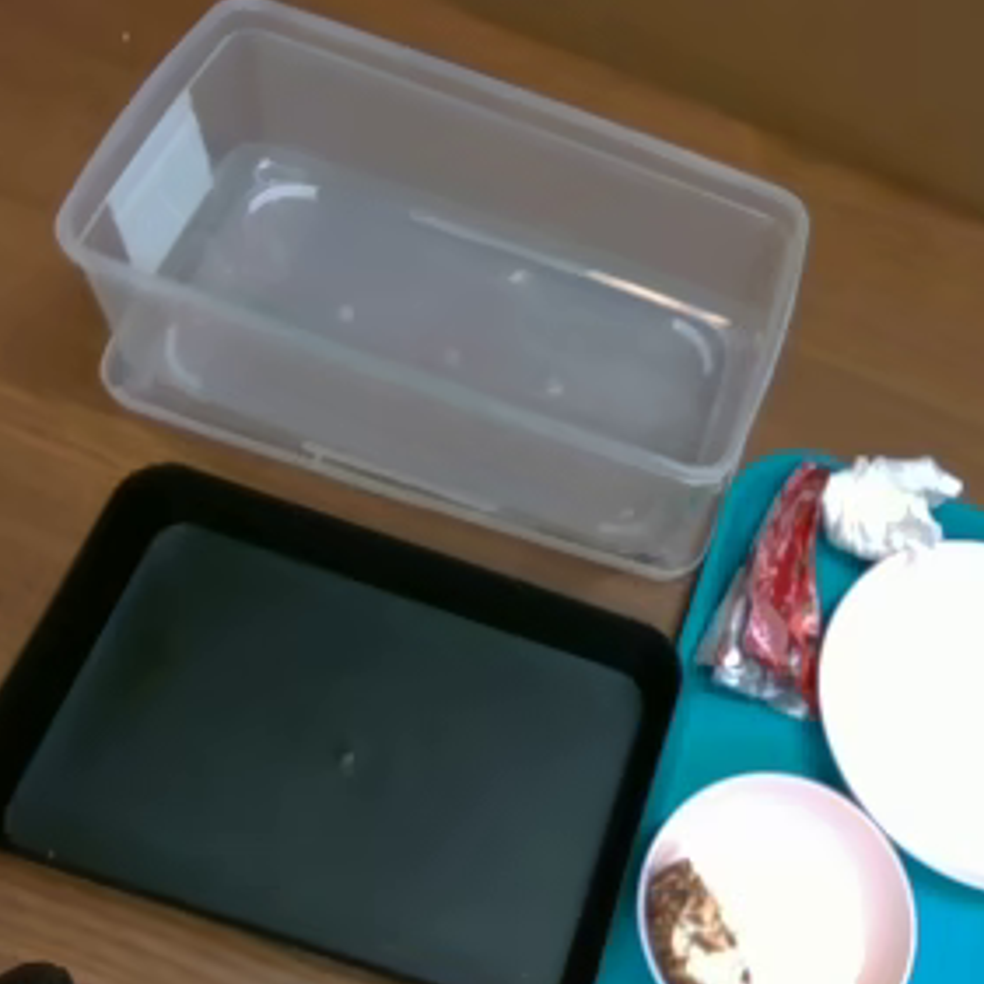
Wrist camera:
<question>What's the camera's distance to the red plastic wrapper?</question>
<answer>about 21.7 inches</answer>
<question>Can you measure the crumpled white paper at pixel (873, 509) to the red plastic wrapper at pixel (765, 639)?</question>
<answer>about 3.9 inches</answer>
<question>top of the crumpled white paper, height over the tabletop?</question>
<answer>about 1.8 inches</answer>
